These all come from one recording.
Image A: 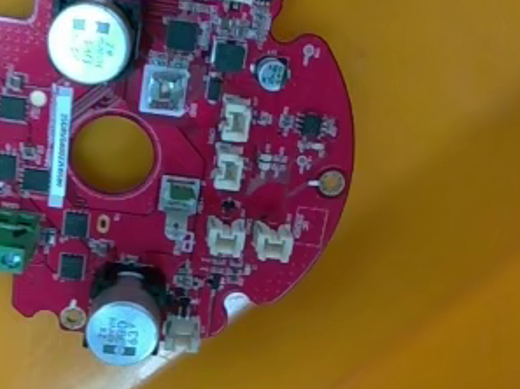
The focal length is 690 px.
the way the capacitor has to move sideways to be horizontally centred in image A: right.
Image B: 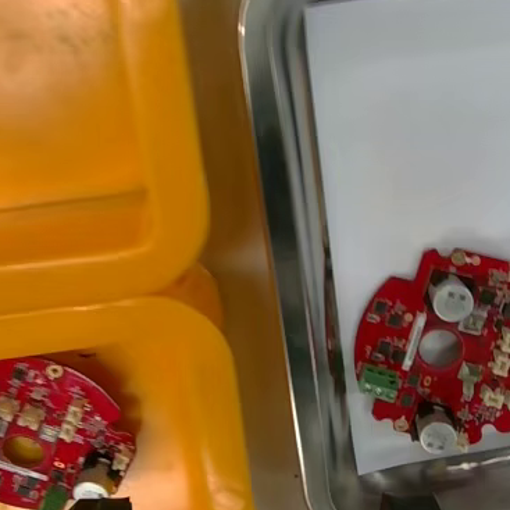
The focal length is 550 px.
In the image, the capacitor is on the right.
